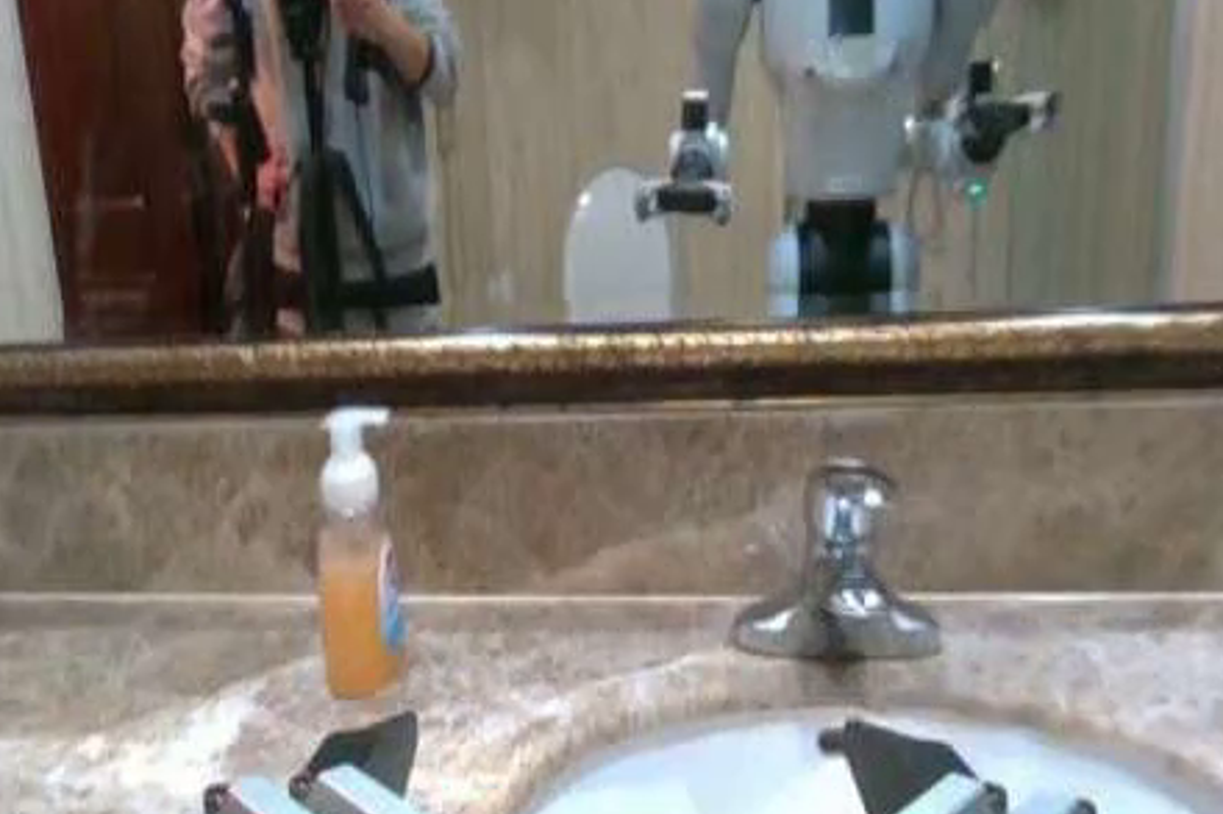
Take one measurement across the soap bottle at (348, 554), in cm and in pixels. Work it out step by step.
Actual span ≈ 4.5 cm
Edges: (319, 556), (391, 552)
Span in pixels = √((391 - 319)² + (556 - 552)²) = 72 px
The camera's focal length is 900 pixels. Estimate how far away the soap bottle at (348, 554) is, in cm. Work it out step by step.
Depth = focal length × actual span / span in pixels = 900 × 4.5 / 72 = 56.2 cm
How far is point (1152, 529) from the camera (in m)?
0.604
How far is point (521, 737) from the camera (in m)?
0.528
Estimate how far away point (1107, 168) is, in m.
2.068
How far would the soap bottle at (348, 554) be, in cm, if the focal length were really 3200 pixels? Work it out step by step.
Depth = focal length × actual span / span in pixels = 3200 × 4.5 / 72 = 200.0 cm
